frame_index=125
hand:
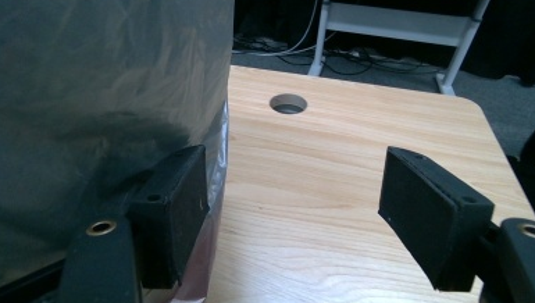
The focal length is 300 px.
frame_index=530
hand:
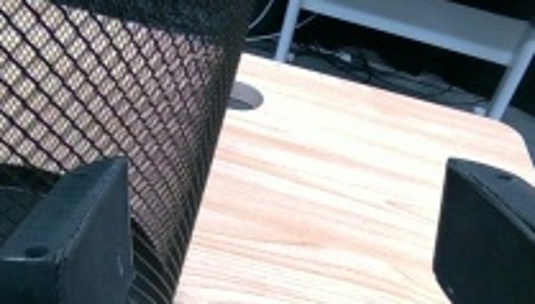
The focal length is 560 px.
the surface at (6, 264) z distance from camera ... 0.2 feet.
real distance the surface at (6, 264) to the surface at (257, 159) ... 1.1 feet.
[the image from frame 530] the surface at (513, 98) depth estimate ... 6.8 feet.
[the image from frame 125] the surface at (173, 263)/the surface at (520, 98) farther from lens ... The surface at (520, 98).
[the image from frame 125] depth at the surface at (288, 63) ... 6.1 feet.
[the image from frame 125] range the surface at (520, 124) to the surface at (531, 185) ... 1.6 feet.
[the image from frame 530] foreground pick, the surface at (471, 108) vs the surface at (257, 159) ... The surface at (257, 159).
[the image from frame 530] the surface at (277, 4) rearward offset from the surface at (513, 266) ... 6.3 feet.
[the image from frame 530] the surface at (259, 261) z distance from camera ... 1.0 feet.
